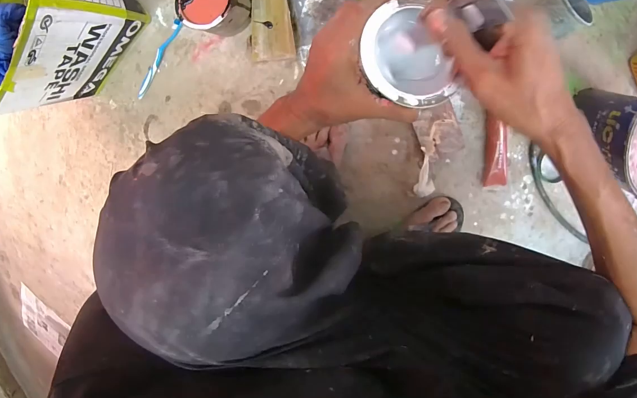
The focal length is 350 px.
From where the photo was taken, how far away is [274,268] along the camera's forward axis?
0.472 ft

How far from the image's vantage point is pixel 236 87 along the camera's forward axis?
59.5cm

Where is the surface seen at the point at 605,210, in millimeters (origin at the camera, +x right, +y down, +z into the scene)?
(231, 11, 208)

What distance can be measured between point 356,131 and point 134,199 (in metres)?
0.495

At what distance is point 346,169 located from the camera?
0.618 meters

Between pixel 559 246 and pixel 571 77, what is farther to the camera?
pixel 559 246

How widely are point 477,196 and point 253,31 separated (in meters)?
0.513

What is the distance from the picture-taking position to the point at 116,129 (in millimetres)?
650

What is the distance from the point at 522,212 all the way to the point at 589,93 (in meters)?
0.294

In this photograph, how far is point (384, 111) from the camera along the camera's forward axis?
33.6 centimetres

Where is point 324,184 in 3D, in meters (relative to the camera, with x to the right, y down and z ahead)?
(0.009, -0.021, 0.501)

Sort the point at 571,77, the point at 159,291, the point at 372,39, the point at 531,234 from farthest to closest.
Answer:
1. the point at 531,234
2. the point at 571,77
3. the point at 372,39
4. the point at 159,291

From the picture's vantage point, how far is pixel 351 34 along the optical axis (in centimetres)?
29.1

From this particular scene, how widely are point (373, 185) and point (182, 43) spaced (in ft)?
1.479

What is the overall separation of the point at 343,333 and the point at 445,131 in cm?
41.8

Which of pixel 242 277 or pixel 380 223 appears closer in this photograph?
pixel 242 277

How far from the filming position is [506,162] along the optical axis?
588 mm

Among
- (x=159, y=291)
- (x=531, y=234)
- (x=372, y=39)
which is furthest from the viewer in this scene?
(x=531, y=234)

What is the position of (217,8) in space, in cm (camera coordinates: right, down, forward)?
(-15.5, -28.8, 45.5)

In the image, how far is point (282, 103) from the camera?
370mm

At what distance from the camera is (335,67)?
30.8cm

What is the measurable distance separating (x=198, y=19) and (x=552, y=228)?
78.3 cm

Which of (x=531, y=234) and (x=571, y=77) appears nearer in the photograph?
(x=571, y=77)
